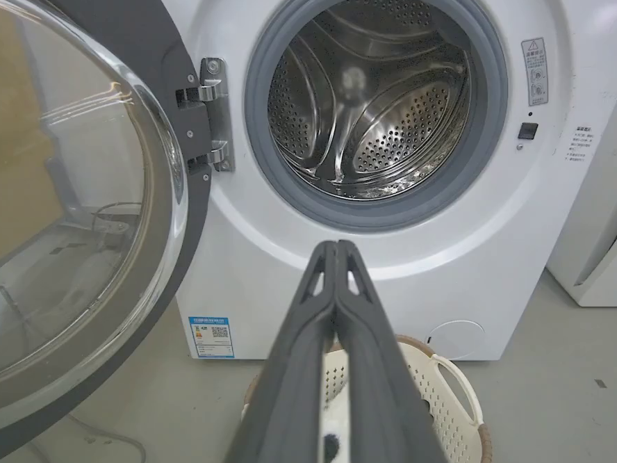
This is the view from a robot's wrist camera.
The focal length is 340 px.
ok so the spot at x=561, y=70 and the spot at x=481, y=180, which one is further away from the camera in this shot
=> spot at x=481, y=180
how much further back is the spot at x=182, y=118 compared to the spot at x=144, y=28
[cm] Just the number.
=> 6.2
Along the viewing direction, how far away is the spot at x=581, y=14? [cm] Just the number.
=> 33.6
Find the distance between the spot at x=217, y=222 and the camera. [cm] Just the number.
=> 50.5
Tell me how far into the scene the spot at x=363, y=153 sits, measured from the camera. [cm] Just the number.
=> 82.2
